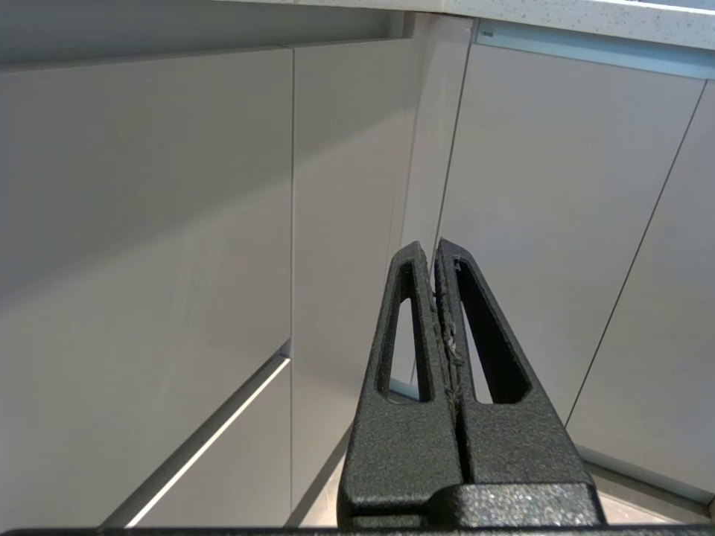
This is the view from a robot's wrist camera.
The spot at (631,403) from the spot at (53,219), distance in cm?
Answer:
About 90.3 cm.
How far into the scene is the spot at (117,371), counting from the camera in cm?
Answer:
33.8 cm, roughly.
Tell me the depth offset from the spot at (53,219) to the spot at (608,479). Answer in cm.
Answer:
Approximately 70.8 cm.
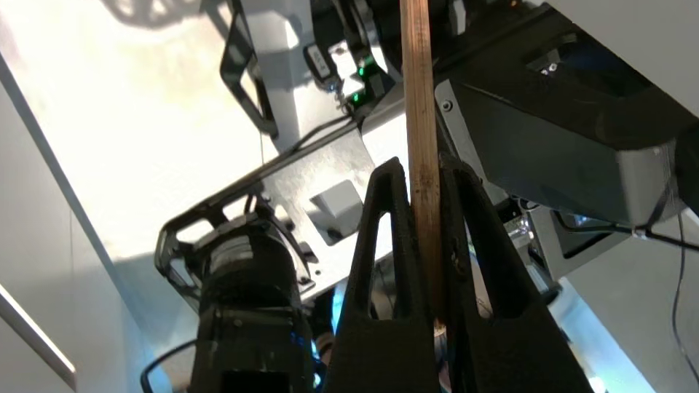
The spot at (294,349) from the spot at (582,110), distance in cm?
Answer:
About 26.4 cm.
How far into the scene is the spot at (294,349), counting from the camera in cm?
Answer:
35.9 cm, roughly.
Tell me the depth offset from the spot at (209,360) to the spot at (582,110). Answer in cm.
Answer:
Approximately -4.8 cm.
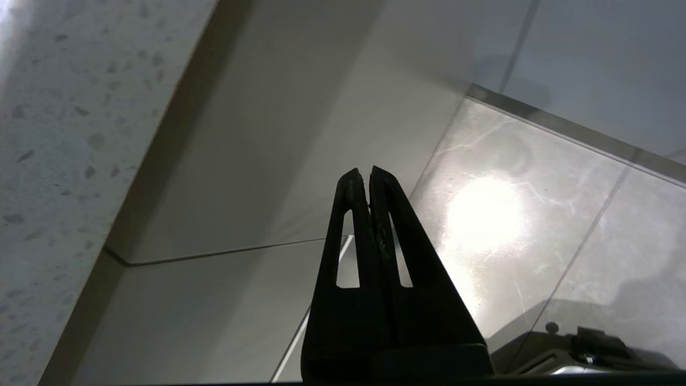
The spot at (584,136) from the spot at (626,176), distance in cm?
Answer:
About 12.1 cm.
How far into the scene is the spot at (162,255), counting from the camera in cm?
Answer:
17.2 cm, roughly.
